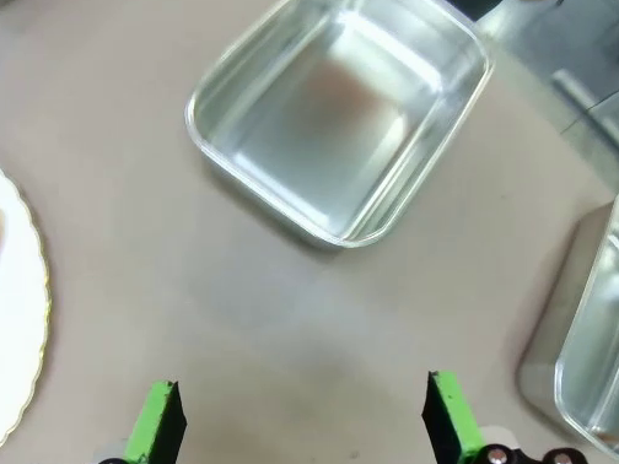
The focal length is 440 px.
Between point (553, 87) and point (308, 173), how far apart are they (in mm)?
1677

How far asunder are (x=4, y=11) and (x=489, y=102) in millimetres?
399

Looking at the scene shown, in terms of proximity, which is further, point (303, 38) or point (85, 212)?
point (303, 38)

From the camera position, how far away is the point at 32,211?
0.245 m

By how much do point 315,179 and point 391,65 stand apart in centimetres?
11.2

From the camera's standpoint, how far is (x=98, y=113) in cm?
26.6

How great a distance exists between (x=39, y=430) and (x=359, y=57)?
335 millimetres

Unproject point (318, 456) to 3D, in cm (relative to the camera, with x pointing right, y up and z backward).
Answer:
(0.7, -13.7, -24.9)

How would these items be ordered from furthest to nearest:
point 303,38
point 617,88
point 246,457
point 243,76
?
point 617,88, point 303,38, point 243,76, point 246,457

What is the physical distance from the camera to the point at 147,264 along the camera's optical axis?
0.253 meters

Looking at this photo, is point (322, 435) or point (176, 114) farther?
point (176, 114)

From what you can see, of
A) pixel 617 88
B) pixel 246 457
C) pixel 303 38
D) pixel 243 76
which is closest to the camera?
pixel 246 457

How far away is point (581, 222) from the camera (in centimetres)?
31.5

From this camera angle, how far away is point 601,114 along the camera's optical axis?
1.516 m

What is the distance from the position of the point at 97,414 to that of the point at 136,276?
0.088 m

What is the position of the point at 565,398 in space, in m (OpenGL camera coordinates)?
(0.203, -0.125, -0.291)

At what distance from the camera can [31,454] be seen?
213 millimetres

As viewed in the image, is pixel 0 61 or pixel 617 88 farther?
pixel 617 88

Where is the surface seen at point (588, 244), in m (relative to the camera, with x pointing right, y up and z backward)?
(0.207, -0.006, -0.283)

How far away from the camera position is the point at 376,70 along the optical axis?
31.1 centimetres

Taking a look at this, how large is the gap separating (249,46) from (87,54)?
127 millimetres

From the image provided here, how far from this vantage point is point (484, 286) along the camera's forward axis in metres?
0.294

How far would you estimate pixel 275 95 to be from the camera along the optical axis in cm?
29.1
